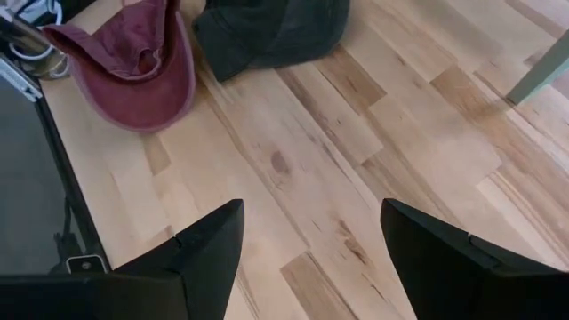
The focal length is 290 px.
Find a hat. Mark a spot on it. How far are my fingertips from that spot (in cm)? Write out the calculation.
Where the fingertips would meet: pixel (317, 209), depth: about 10.9 cm
Hat: pixel (131, 62), depth: about 42.4 cm
Ahead = object depth - fingertip depth = 42.4 - 10.9 = 31.5 cm
Right of the fingertips: about -24.7 cm
Down from the fingertips: about -16.4 cm
Straight-line distance = sqrt(ahead^2 + right^2 + down^2) = sqrt(31.5^2 + (-24.7)^2 + (-16.4)^2) = 43.3 cm
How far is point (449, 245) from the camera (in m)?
0.07
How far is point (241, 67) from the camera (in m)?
0.38
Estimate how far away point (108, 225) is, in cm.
37.6
